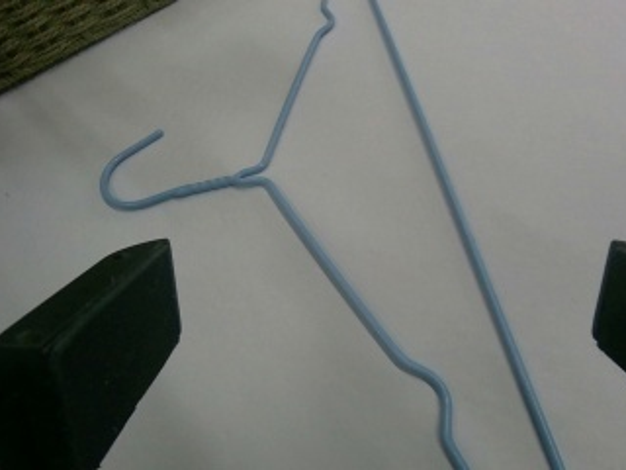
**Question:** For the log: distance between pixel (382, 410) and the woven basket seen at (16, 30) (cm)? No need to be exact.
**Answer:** ~34 centimeters

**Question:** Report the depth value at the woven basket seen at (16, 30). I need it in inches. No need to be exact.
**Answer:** ~12 inches

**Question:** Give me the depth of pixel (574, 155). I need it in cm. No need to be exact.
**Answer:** ~23 centimeters

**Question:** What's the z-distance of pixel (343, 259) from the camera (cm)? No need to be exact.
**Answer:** ~22 centimeters

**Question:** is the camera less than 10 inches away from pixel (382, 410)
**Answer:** yes

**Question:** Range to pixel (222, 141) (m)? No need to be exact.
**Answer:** ~0.27 meters

